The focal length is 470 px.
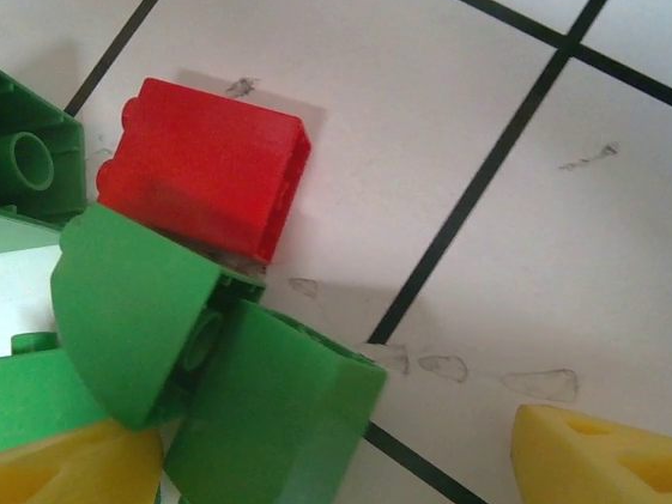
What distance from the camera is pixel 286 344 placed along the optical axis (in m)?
0.082

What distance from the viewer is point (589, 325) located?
102mm

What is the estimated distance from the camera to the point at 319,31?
0.394 ft

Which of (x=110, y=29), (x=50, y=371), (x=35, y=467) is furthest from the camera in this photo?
(x=110, y=29)

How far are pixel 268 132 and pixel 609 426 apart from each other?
8.4 cm

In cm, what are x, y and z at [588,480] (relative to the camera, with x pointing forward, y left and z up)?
(6.7, -3.6, -3.3)

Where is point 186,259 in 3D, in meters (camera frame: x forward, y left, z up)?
(0.081, 0.026, -0.001)

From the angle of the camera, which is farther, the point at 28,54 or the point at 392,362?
the point at 28,54

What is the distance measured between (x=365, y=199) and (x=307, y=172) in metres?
0.016

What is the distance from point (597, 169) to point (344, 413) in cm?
7.8

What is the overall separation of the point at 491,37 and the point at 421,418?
91 millimetres

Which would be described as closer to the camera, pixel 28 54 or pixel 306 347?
pixel 306 347

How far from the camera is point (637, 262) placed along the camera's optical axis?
4.07 inches

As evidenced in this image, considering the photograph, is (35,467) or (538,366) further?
(538,366)

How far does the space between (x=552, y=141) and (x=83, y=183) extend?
0.374ft

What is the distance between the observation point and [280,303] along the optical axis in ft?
0.360

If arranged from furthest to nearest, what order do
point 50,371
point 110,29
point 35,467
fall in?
point 110,29 → point 50,371 → point 35,467

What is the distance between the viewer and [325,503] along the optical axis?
8.9 cm

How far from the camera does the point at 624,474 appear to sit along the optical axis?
63 millimetres

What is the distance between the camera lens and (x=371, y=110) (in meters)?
0.115

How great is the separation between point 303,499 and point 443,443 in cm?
3.5

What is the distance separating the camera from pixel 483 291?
10.6cm

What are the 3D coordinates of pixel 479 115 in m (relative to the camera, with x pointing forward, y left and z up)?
(0.112, -0.034, 0.032)
